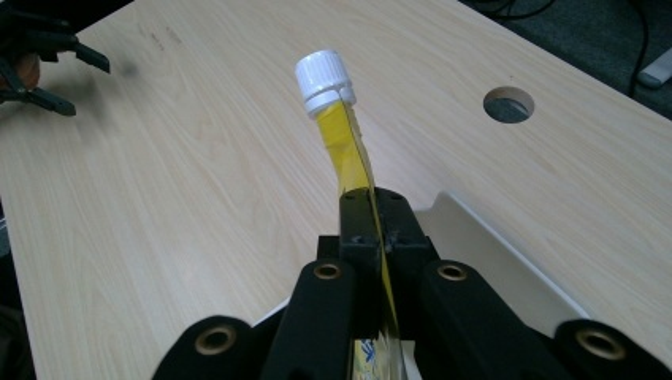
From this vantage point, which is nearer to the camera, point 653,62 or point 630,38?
point 653,62

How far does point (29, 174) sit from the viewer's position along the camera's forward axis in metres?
0.428

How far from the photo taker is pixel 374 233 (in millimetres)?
87

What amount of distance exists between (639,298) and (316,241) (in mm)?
257

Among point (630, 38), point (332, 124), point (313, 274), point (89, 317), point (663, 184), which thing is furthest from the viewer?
point (630, 38)

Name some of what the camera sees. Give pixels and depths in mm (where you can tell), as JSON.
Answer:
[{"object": "thin yellow film", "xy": [357, 162]}, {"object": "cap", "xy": [322, 78], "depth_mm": 131}]

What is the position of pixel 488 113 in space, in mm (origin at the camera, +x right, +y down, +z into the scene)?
(161, -80, 360)

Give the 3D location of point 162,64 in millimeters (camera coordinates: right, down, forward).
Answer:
(-242, -176, 479)

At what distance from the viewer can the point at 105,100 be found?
46.8 cm

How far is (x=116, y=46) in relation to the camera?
0.518 metres

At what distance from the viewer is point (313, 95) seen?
0.134m

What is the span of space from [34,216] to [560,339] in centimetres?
51.5

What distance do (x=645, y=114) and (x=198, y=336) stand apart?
0.422m

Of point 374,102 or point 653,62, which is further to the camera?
point 653,62

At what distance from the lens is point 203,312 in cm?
31.0

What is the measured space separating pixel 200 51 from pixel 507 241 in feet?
1.474

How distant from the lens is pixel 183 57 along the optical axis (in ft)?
1.569

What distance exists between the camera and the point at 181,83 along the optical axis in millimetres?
454
